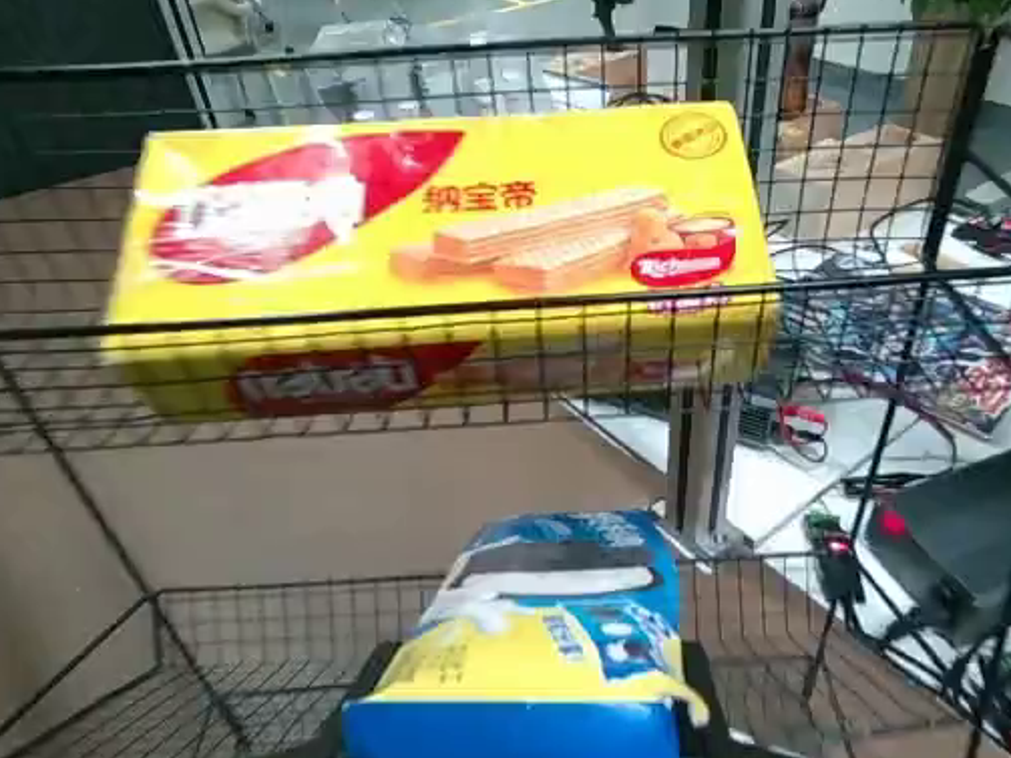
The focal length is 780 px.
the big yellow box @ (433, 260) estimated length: 0.20 m
